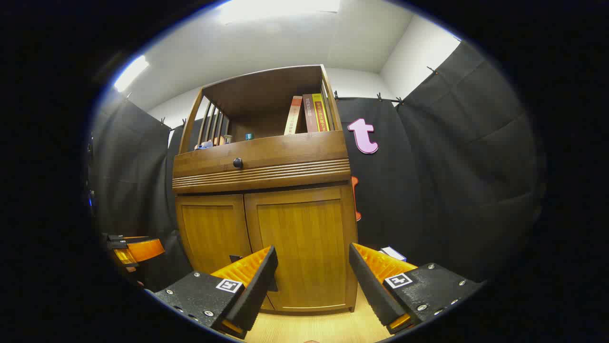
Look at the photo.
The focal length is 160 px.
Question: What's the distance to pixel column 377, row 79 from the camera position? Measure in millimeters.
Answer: 1581 mm

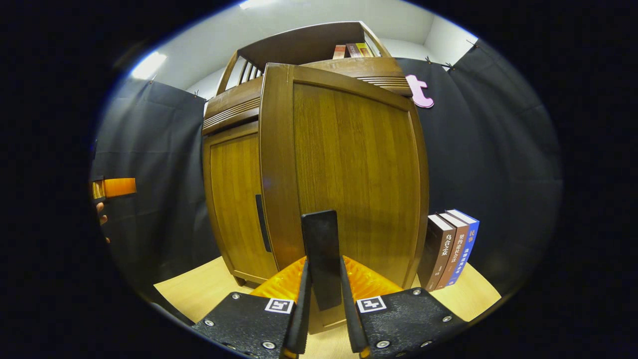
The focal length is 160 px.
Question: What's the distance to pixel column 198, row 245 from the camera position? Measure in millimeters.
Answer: 719 mm

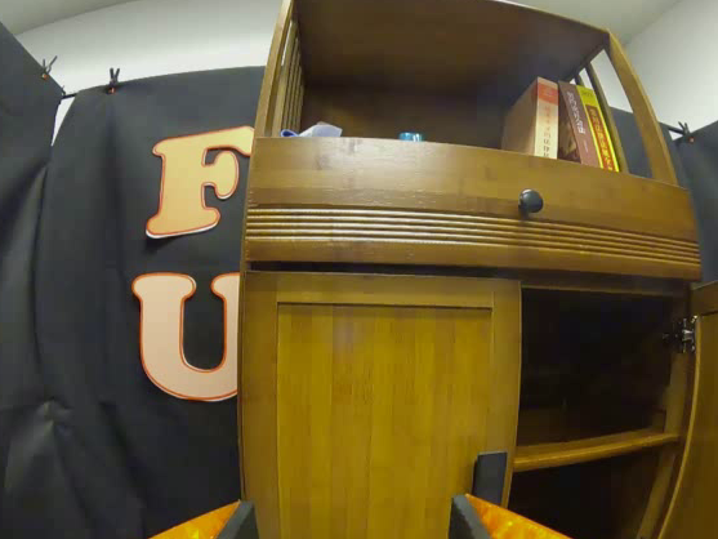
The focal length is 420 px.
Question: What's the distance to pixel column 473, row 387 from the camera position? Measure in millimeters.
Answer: 386 mm

